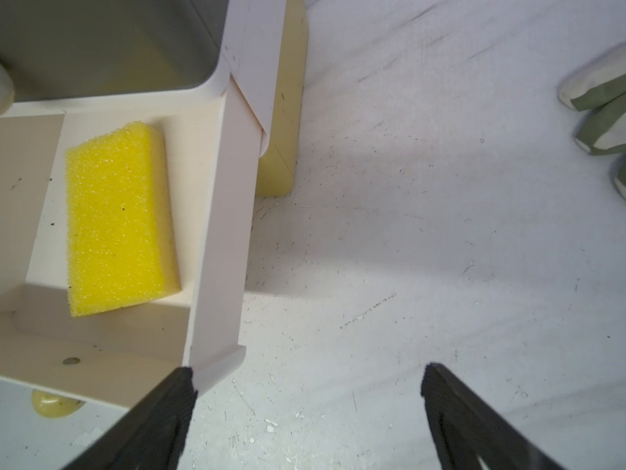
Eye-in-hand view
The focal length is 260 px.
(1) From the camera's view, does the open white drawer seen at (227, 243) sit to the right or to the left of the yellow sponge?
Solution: Right.
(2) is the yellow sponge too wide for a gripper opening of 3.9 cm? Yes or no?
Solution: Yes.
